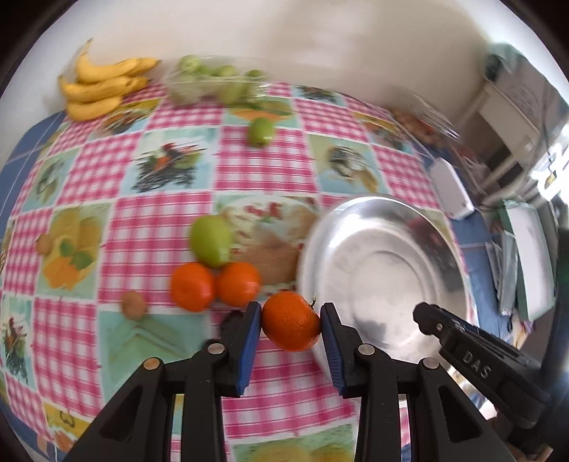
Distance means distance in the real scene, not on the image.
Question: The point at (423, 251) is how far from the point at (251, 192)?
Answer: 0.233m.

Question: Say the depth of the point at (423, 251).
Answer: 0.255m.

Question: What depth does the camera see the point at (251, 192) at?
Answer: 0.234m.

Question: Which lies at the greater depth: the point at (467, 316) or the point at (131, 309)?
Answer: The point at (467, 316).

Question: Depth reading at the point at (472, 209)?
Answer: 0.281m.

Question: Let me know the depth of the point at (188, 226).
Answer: 0.203m.

